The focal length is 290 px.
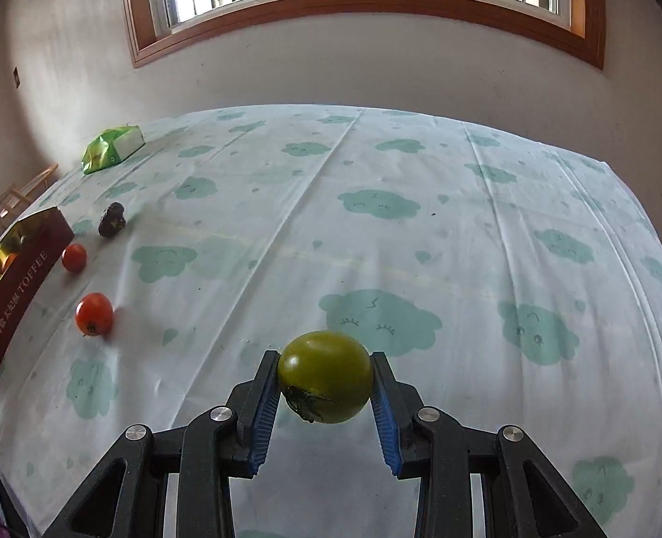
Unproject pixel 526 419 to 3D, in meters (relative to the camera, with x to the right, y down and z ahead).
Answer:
(0.107, 0.079, 0.115)

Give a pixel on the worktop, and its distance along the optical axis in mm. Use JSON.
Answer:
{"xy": [416, 257], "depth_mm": 203}

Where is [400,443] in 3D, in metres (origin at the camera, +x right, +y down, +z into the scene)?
(0.020, 0.048, 0.069)

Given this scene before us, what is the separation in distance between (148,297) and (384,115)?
453mm

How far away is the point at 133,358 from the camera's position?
0.15 m

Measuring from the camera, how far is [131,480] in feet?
0.14

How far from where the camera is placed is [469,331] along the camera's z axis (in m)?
0.16

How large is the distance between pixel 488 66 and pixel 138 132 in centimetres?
82.3

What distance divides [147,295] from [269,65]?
78.9 centimetres

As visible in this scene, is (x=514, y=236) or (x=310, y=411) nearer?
(x=310, y=411)

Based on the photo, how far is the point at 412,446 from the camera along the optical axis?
68 mm

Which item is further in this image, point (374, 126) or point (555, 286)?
point (374, 126)

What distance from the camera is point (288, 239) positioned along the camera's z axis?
224mm

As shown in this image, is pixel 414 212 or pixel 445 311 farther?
pixel 414 212

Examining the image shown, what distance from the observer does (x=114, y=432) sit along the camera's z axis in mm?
116

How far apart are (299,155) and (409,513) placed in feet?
1.18

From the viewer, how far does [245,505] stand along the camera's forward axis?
0.316 feet

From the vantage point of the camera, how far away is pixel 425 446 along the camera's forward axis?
0.07 metres

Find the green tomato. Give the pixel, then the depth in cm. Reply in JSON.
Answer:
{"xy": [325, 377], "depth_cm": 9.6}
